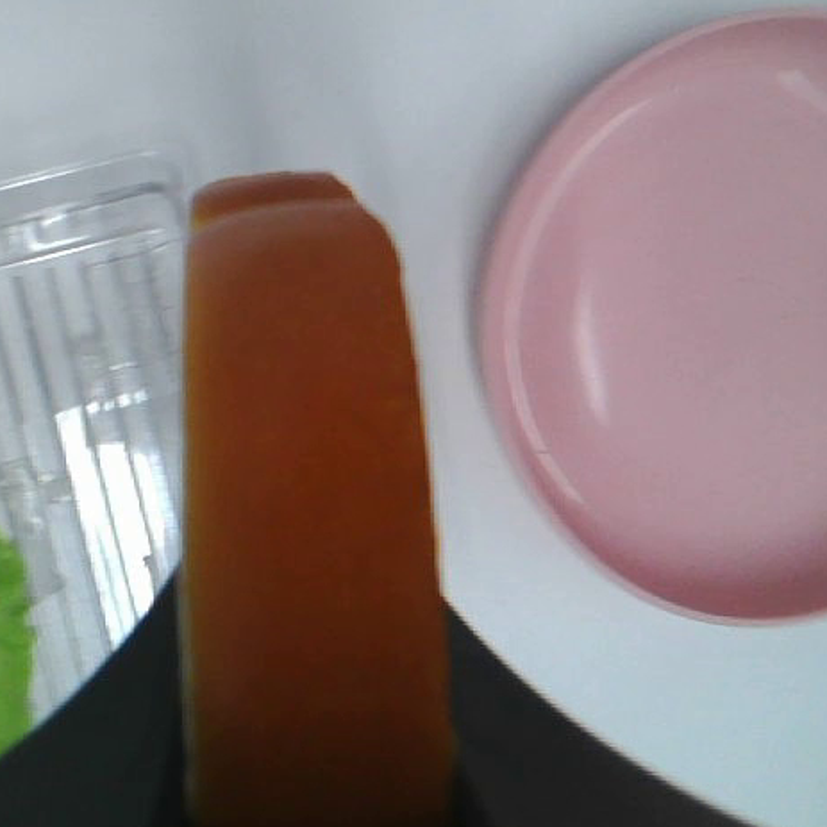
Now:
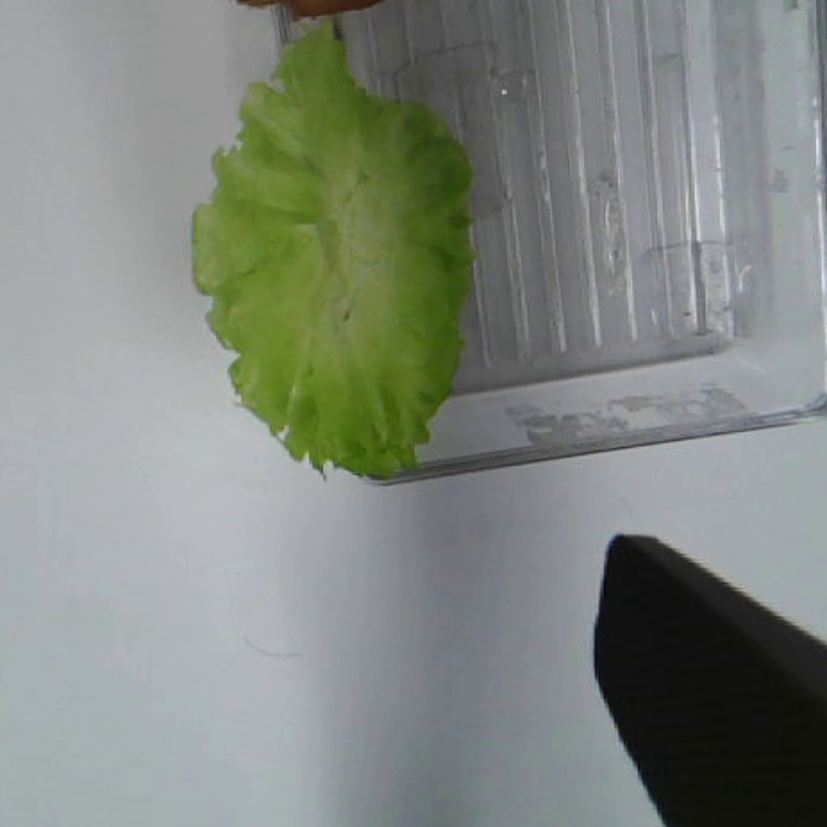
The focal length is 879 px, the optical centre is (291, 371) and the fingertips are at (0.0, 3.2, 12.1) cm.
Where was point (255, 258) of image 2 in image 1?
out of view
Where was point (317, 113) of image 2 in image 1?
out of view
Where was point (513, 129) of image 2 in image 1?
[59, 526]
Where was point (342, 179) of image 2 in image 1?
out of view
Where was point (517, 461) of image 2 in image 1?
out of view
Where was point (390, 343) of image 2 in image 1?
out of view
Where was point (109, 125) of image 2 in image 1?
out of view
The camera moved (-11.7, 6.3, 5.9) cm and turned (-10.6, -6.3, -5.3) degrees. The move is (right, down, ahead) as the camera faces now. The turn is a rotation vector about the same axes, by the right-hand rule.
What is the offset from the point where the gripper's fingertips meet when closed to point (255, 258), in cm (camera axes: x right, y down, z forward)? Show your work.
Match in image 1: out of view, so can't triangulate
Depth ≈ 20.4 cm
Right of the camera = (x - centre x) * depth / focal length = (255 - 291) * 20.4 / 879 = -0.8 cm
Down from the camera = (y - centre y) * depth / focal length = (258 - 371) * 20.4 / 879 = -2.6 cm
From the fingertips = (right, down, depth) - fingertips = (-0.8, -2.6, 20.4) - (0.0, 3.2, 12.1) = (-0.8, -5.8, 8.3) cm
Between the fingers? no
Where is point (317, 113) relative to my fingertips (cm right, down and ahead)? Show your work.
Match in image 1: out of view, so can't triangulate
Depth ≈ 22.1 cm
Right of the camera = (x - centre x) * depth / focal length = (317 - 291) * 22.1 / 879 = 0.7 cm
Down from the camera = (y - centre y) * depth / focal length = (113 - 371) * 22.1 / 879 = -6.5 cm
From the fingertips = (right, down, depth) - fingertips = (0.7, -6.5, 22.1) - (0.0, 3.2, 12.1) = (0.7, -9.7, 10.0) cm
Between the fingers? no
